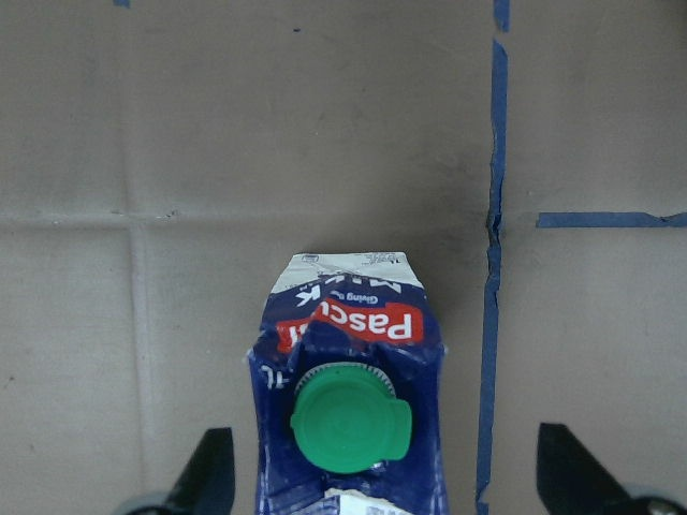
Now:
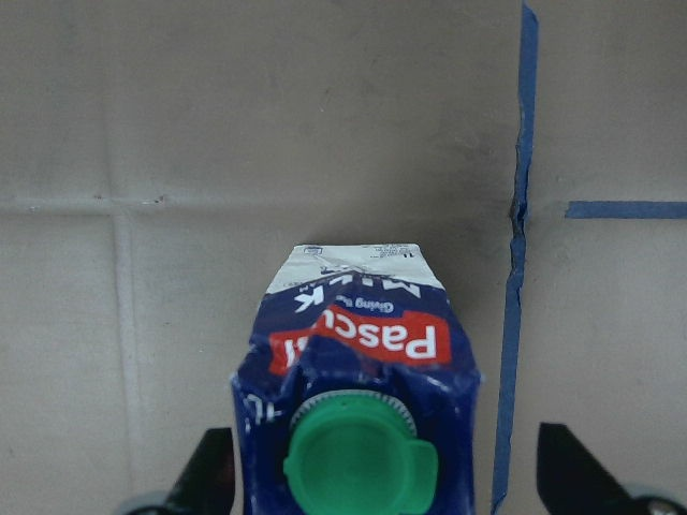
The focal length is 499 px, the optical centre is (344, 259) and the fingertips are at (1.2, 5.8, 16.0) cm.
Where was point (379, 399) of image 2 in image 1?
[365, 369]
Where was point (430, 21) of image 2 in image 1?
[412, 56]
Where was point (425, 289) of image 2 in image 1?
[406, 286]
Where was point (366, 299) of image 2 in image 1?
[355, 294]
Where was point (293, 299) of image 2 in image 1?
[294, 297]
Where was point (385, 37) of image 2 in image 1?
[373, 69]
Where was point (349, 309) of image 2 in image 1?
[341, 301]
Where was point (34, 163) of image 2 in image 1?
[58, 182]
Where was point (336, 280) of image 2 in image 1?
[331, 280]
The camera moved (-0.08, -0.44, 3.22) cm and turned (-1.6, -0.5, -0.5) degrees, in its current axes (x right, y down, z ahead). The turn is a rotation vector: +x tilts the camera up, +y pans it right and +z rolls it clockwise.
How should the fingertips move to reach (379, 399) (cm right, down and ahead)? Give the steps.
In image 1: (365, 369)
Lens distortion: small
Corrected for the turn = (365, 369) rotated by (1.6, 0.5, 0.5) degrees = (368, 355)
Shift in y = 355 − 399 = -44 px
Pixels from centre = 355 − 259 = 96 px
Depth = (focal length × move down − pixels from centre × move ahead) / shift = (499 × (-0.44) − 96 × 3.22) / (-44) = (-219.56 − 309.12) / (-44) = -528.68 / (-44) = 12.0 cm
Right of the camera = (x − centre x) × depth / focal length = (379 − 344) × 12.0 / 499 = 0.8 cm
Down from the camera = (y − centre y) × depth / focal length = (399 − 259) × 12.0 / 499 = 3.4 cm
Offset = (right, down, depth) − fingertips = (0.8, 3.4, 12.0) − (1.2, 5.8, 16.0) = (-0.4, -2.4, -4.0) cm
Between the fingers? no
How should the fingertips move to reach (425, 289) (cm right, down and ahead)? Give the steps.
In image 1: (406, 286)
Lens distortion: small
Corrected for the turn = (406, 286) rotated by (1.6, 0.5, 0.5) degrees = (410, 273)
Shift in y = 273 − 289 = -16 px
Pixels from centre = 273 − 259 = 14 px
Depth = (focal length × move down − pixels from centre × move ahead) / shift = (499 × (-0.44) − 14 × 3.22) / (-16) = (-219.56 − 45.08) / (-16) = -264.64 / (-16) = 16.5 cm
Right of the camera = (x − centre x) × depth / focal length = (425 − 344) × 16.5 / 499 = 2.7 cm
Down from the camera = (y − centre y) × depth / focal length = (289 − 259) × 16.5 / 499 = 1.0 cm
Offset = (right, down, depth) − fingertips = (2.7, 1.0, 16.5) − (1.2, 5.8, 16.0) = (1.5, -4.8, 0.5) cm
Between the fingers? no
